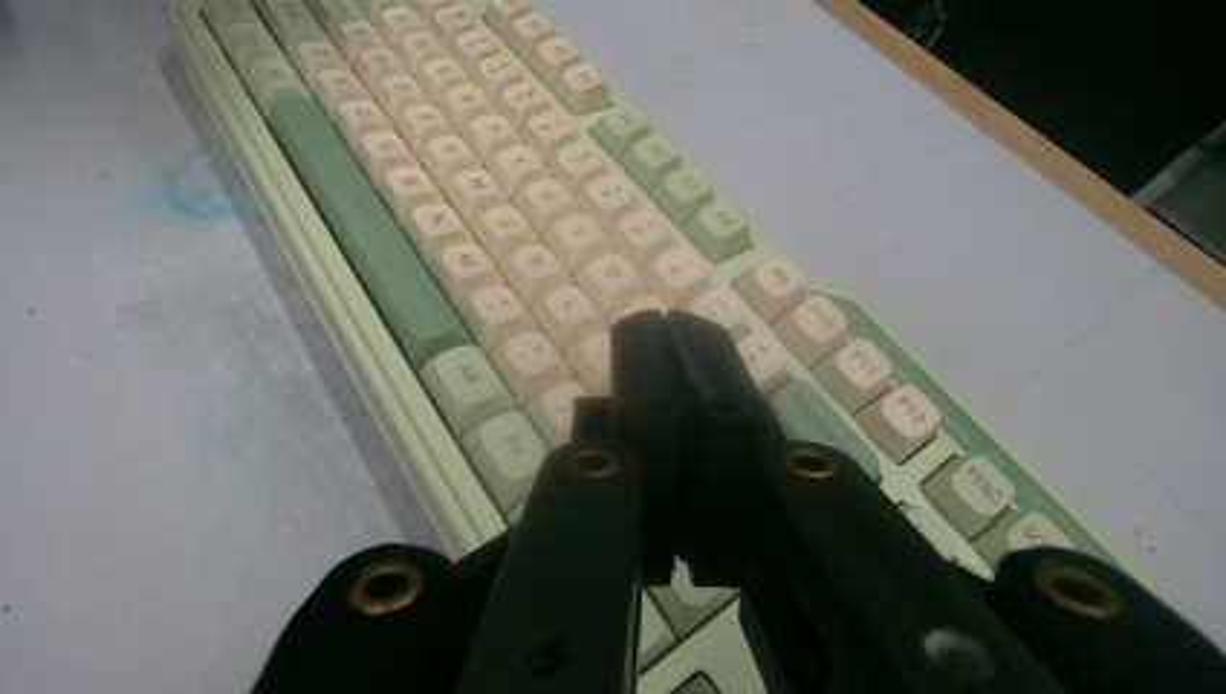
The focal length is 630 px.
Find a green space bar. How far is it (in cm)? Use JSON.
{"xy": [423, 325], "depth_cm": 17.3}
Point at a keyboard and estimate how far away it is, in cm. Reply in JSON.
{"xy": [495, 215], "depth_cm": 20.1}
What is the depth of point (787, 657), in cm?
6.6
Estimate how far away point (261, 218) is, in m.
0.218
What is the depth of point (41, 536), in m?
0.147
